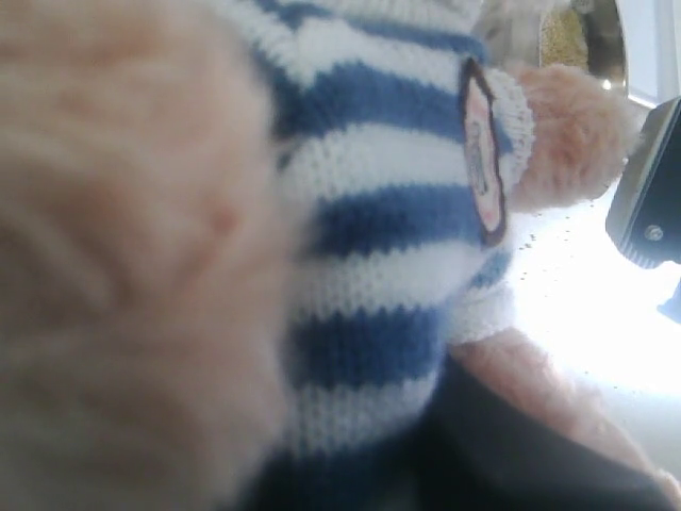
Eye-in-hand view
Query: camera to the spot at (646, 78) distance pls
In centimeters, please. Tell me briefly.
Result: It's about 53.8 cm away.
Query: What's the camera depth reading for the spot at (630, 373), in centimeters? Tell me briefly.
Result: Estimated at 45.4 cm.
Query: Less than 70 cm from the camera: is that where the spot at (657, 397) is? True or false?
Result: true
